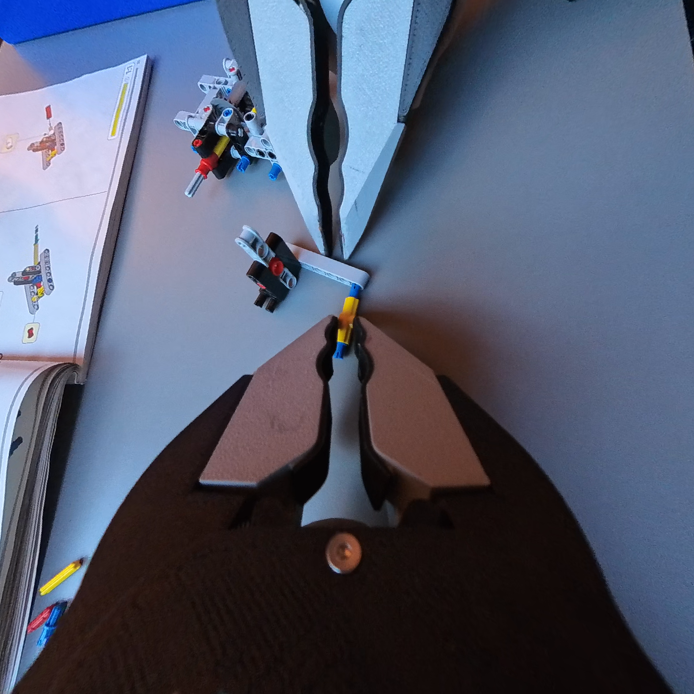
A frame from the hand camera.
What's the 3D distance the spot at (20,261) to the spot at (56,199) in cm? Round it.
5 cm.
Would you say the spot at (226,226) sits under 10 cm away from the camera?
No.
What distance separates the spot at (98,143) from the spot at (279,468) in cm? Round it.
31 cm.
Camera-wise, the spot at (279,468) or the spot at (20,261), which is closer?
The spot at (279,468).
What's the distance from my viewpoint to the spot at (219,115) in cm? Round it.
19 cm.
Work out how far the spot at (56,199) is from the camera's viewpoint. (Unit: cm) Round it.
23 cm.
